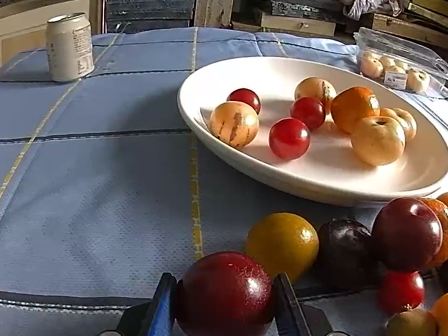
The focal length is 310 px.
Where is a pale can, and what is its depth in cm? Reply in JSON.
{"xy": [69, 51], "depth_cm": 32.3}
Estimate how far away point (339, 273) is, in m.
0.154
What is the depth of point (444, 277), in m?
0.160
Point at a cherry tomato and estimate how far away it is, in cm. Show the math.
Location: (289, 137)
Opposite edges: (289, 117), (289, 159)
Size in the image = 159 - 117 = 42 px
Actual size ~ 3.1 cm
Distance from the camera = focal length * actual size / size in the image = 310 * 3.1 / 42 = 22.9 cm
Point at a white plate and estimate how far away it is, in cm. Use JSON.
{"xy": [414, 173], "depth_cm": 23.2}
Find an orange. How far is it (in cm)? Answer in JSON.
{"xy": [355, 103], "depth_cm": 24.4}
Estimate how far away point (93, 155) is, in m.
0.236
